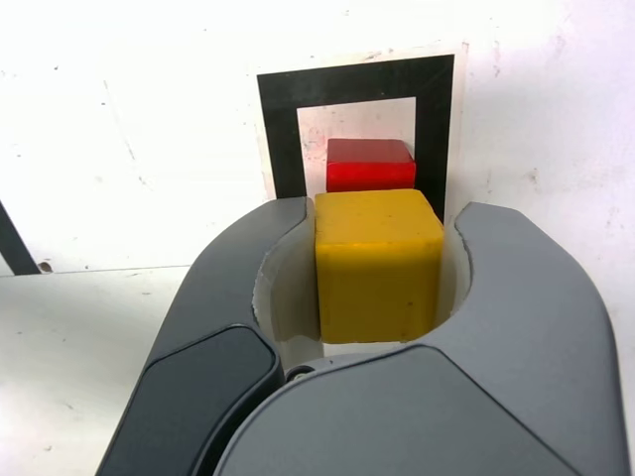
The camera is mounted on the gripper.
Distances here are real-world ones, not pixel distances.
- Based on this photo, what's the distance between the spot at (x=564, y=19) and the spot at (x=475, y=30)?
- The straight-line distance between the spot at (x=564, y=19) and the spot at (x=475, y=30) is 0.040 m.
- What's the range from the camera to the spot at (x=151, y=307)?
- The estimated depth of the spot at (x=151, y=307) from the camera is 0.273 m.
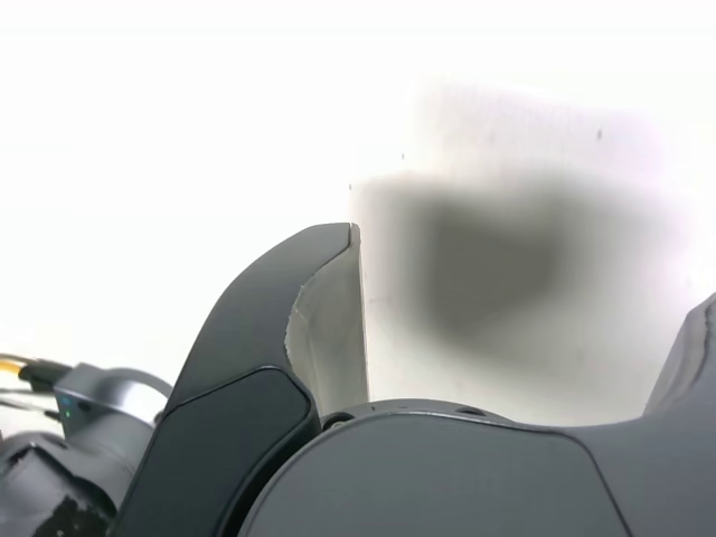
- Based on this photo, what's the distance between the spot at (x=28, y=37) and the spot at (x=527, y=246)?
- The straight-line distance between the spot at (x=28, y=37) and the spot at (x=527, y=246) is 0.298 m.
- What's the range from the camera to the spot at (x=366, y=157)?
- The estimated depth of the spot at (x=366, y=157) from the camera is 0.232 m.
